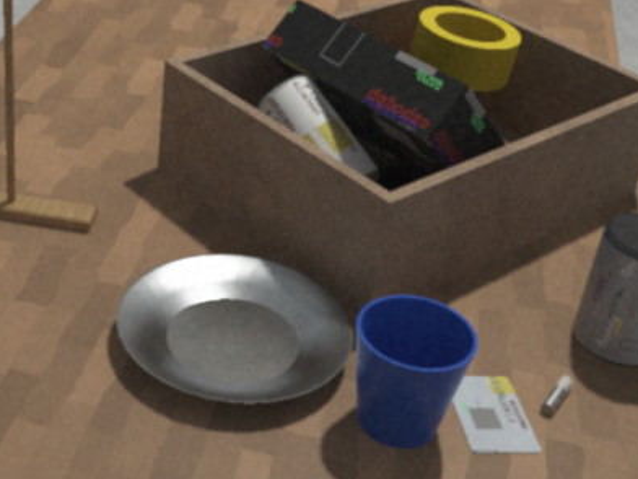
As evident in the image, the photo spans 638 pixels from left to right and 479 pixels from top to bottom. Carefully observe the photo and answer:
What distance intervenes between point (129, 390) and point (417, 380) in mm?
224

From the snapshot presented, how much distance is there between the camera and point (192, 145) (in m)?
1.104

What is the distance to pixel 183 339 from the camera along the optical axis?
0.932 m

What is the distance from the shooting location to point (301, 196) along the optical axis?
39.63 inches

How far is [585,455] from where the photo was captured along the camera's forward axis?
89.5 centimetres

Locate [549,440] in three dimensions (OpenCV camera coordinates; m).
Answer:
(0.174, 0.153, 0.902)

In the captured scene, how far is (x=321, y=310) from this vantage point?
3.190ft

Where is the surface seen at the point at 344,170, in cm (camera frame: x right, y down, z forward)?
(2.1, -5.8, 96.3)

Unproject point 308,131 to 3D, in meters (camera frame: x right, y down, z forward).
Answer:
(-0.010, -0.101, 1.076)

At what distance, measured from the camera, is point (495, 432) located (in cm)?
90.0

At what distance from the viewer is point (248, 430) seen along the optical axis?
0.861 m

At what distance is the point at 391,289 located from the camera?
99.7cm

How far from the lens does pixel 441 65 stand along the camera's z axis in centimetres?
120.3
